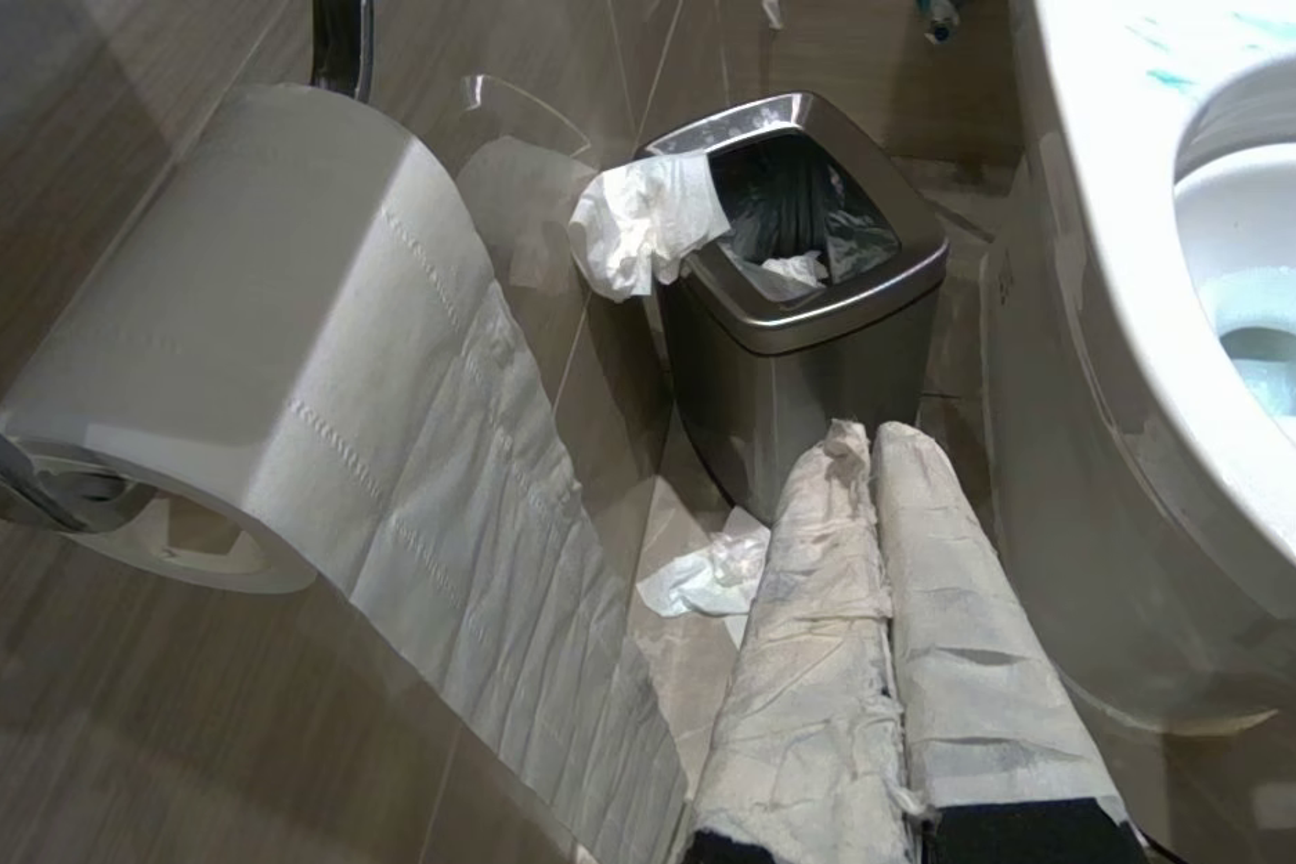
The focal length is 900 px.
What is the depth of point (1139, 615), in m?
0.55
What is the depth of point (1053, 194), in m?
0.50
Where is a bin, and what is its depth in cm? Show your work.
Position in the image: (795, 357)
Edge pixels: (664, 330), (943, 277)
Size in pixels = √((943 - 664)² + (330 - 277)²) = 284 px
True size ≈ 20.8 cm
Distance = focal length × true size / size in pixels = 900 × 20.8 / 284 = 65.9 cm
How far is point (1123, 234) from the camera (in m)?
0.46
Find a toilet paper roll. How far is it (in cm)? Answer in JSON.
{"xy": [278, 371], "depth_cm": 17.4}
